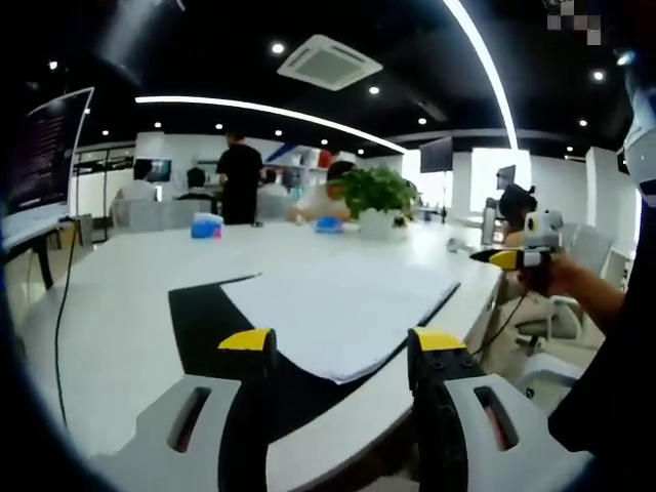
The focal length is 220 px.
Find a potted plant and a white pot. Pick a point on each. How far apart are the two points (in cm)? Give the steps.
Potted plant: pixel (379, 195), depth ≈ 82.0 cm
White pot: pixel (376, 222), depth ≈ 90.1 cm
Difference across the image ≈ 10.2 cm
Depth difference = 90.1 − 82.0 = 8.1 cm
Total distance = √(difference across the image² + depth difference²) = √(10.2² + 8.1²) = 13.0 cm
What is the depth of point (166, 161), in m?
2.216
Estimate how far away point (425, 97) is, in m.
3.180
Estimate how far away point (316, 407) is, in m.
0.134
